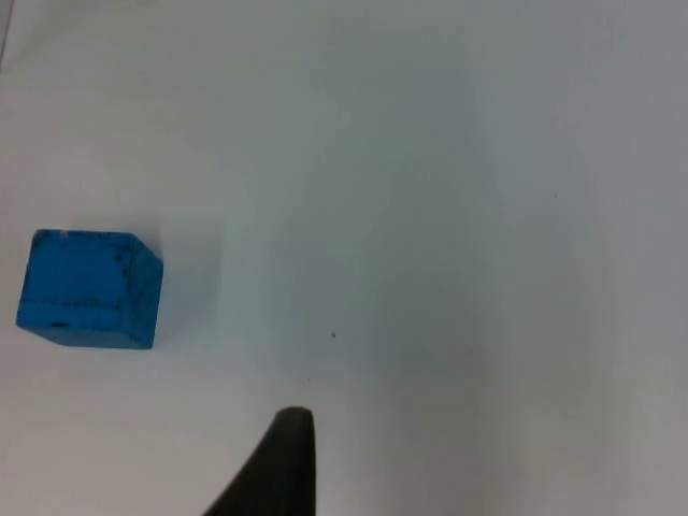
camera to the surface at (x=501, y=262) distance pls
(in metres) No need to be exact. Around 0.37 metres
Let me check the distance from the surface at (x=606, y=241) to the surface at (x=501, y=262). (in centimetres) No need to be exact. Around 6 centimetres
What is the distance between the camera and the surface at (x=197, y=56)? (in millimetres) Around 416 millimetres
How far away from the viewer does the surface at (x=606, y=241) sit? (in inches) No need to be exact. Around 15 inches
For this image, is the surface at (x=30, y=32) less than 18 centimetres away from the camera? No
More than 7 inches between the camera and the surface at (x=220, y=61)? Yes
